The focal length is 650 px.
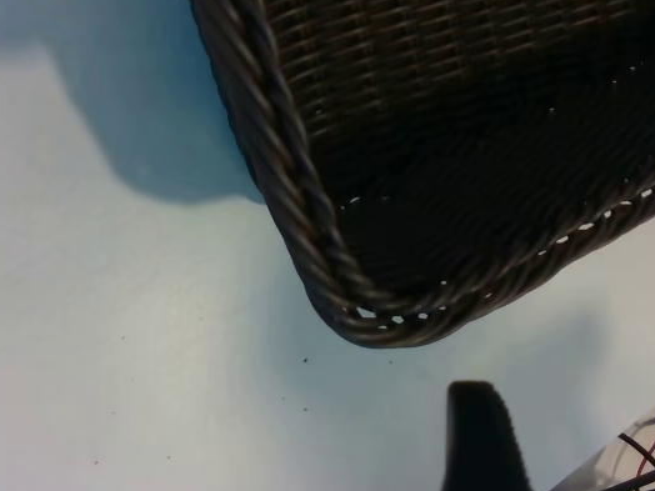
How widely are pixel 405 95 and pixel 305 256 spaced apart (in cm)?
11.0

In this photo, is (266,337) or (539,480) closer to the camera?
(266,337)

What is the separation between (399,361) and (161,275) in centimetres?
12.0

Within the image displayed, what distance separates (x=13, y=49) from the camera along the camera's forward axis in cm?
19.8

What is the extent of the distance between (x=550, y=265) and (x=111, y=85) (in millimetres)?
155

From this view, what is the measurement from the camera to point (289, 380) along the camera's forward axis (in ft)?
0.898

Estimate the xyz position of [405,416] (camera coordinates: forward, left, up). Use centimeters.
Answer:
(30.9, -3.7, -8.0)

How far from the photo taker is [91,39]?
8.19 inches

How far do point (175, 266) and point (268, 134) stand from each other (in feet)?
0.329

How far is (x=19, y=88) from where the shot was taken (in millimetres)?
201

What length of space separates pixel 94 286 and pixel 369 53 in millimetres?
131

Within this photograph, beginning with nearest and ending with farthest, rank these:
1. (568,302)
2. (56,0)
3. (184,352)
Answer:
1. (56,0)
2. (184,352)
3. (568,302)

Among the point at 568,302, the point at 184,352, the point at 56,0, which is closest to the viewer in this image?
the point at 56,0

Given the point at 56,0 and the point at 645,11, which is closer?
the point at 56,0

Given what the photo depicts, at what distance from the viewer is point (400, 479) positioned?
31.5 cm

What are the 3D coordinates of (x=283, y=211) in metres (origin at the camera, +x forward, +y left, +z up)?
(0.163, 0.011, 0.009)

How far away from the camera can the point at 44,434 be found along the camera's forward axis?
0.752 feet

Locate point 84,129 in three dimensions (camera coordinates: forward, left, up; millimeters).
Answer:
(213, 80, 38)

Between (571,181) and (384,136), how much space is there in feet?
0.234

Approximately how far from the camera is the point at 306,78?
0.234m

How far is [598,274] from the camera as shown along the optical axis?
0.344 m

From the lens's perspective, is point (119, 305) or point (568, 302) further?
point (568, 302)

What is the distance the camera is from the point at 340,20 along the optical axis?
0.763 feet
